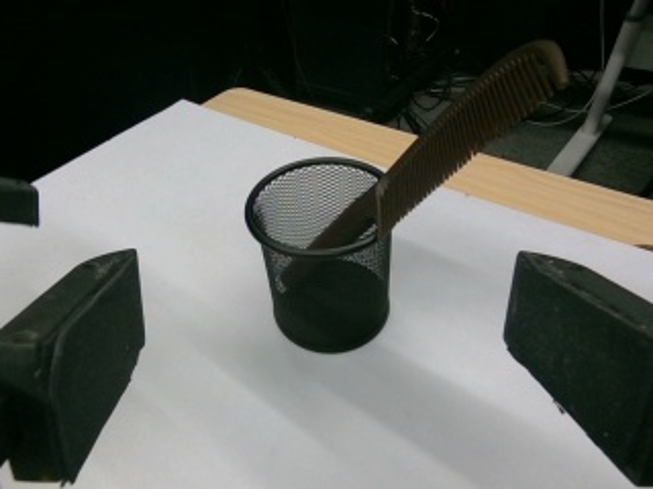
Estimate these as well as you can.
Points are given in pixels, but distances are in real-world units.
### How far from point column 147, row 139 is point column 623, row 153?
152.4 centimeters

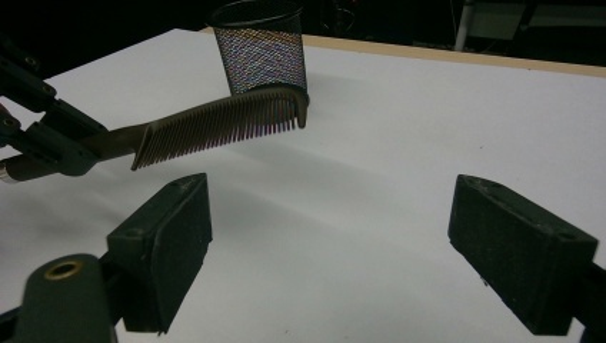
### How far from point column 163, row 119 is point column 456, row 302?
20.4 centimeters

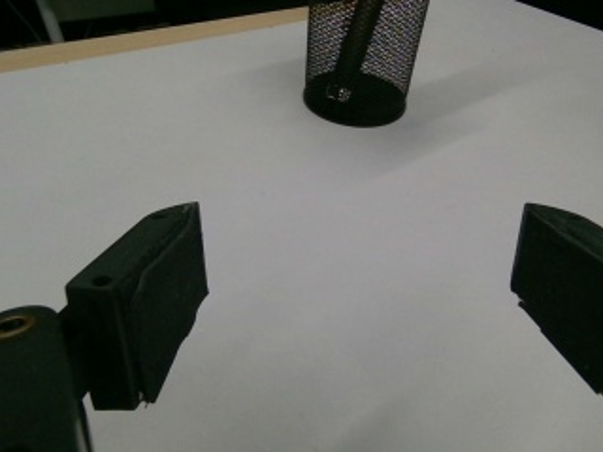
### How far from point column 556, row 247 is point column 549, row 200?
19.9 centimeters

